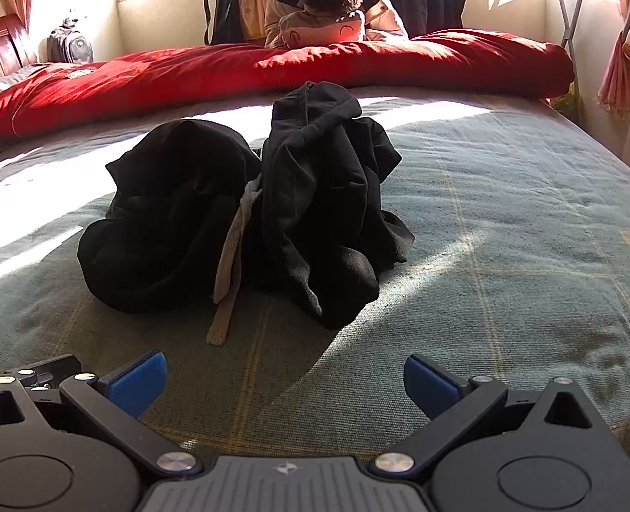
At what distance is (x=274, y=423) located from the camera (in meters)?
0.191

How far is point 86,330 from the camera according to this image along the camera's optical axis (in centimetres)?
24.5

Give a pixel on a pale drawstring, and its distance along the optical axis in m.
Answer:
[229,266], 0.230 m

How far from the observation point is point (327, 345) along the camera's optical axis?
0.229m

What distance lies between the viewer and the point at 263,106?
69.4cm

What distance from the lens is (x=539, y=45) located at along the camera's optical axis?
2.432ft

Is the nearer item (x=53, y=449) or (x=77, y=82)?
(x=53, y=449)

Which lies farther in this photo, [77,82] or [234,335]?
[77,82]

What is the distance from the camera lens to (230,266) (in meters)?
0.230

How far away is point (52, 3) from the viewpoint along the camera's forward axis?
1300 millimetres

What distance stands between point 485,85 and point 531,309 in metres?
0.731

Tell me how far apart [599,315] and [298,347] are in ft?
0.790

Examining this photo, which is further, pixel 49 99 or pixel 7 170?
pixel 49 99

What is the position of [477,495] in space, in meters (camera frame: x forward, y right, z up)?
(0.046, 0.027, -0.038)

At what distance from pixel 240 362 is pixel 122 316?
0.107 m

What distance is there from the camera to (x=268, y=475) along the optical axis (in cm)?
5.3

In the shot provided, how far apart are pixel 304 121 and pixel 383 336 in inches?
6.26

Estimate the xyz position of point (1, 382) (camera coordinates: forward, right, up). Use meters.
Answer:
(0.066, -0.081, -0.032)
